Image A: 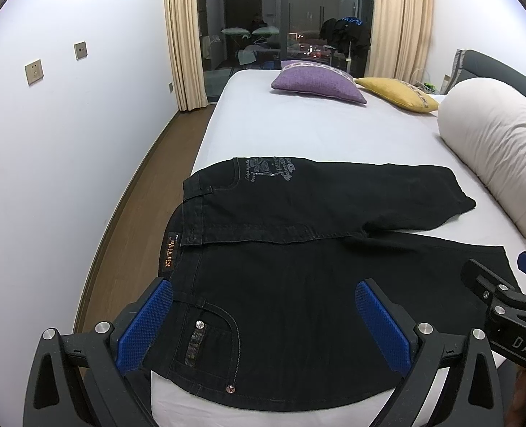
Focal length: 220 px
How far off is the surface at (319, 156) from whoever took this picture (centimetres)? 58.9 cm
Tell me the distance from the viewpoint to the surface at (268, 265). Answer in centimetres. 32.4 cm
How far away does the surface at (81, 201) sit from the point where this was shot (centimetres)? 96.6 cm
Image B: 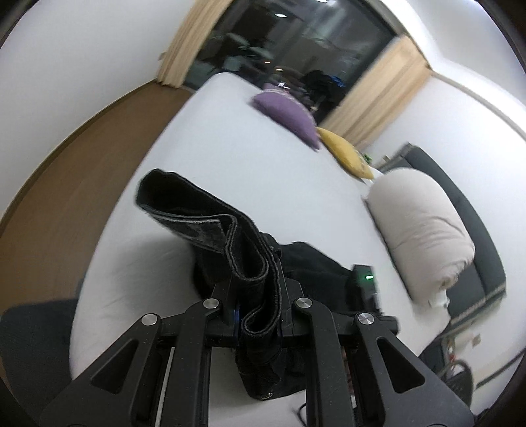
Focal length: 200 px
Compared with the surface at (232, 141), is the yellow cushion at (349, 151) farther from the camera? Yes
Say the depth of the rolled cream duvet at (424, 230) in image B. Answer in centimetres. 71.4 cm
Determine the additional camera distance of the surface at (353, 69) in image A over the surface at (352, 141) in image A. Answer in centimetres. 154.5 cm
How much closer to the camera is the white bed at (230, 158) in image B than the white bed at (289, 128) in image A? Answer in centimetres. 16.7 cm
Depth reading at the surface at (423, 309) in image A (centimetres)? 26.3 cm
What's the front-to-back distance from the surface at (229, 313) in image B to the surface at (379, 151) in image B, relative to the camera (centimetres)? 277.0 cm
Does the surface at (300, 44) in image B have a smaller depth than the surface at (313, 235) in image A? No
